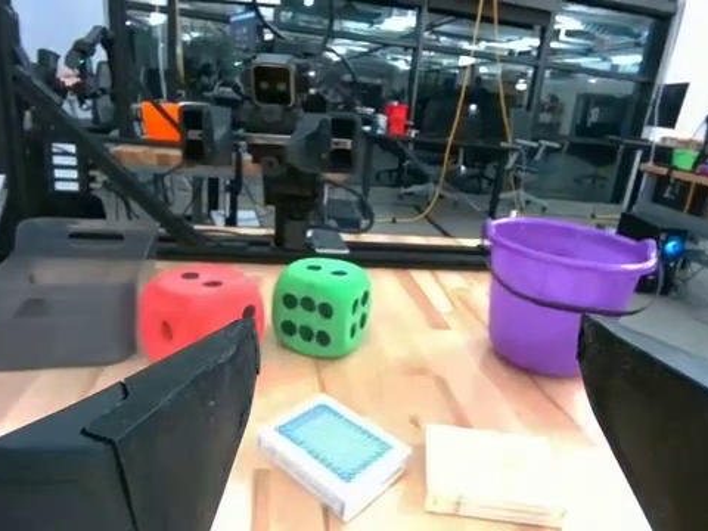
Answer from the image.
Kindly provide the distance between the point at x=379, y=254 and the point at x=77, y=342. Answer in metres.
0.45 m

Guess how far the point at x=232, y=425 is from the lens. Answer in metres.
0.09 m

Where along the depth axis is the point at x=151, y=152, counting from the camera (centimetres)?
156 cm

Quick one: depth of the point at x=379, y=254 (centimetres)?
76 cm

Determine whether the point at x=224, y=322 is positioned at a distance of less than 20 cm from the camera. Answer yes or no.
No

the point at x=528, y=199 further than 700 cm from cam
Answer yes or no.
No

